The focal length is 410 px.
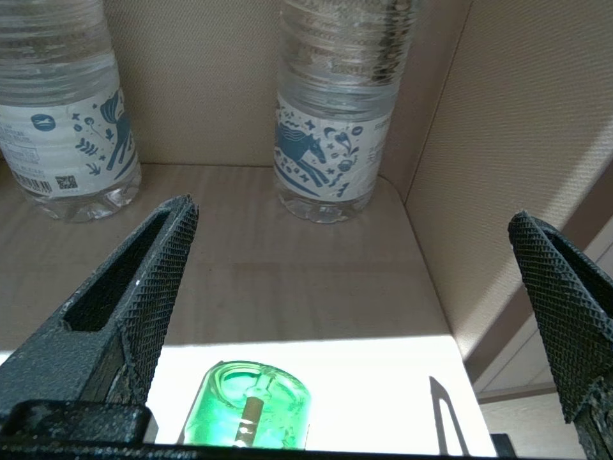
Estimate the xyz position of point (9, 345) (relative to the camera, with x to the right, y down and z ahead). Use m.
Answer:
(-0.141, 0.055, 0.200)

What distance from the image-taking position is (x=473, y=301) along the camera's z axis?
0.686 ft

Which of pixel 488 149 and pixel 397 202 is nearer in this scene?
pixel 488 149

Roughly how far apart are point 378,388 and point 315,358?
3.3 cm

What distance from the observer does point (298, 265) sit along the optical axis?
0.809 feet

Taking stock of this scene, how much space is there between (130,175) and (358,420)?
0.195 m

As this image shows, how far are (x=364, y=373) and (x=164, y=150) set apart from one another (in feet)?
0.678

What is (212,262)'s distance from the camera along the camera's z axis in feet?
0.808

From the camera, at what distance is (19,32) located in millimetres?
178

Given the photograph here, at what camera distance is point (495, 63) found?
199 mm

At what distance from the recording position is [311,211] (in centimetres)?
26.9

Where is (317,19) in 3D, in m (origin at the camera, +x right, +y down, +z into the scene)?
(0.005, -0.098, 0.192)

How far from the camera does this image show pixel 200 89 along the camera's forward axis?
0.266m

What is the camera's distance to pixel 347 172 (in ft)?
0.796

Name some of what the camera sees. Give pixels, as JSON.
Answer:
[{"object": "green bottle", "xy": [248, 409]}]

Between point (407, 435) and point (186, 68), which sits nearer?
point (407, 435)

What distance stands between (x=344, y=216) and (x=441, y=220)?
61 millimetres

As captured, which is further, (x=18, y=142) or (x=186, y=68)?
(x=186, y=68)
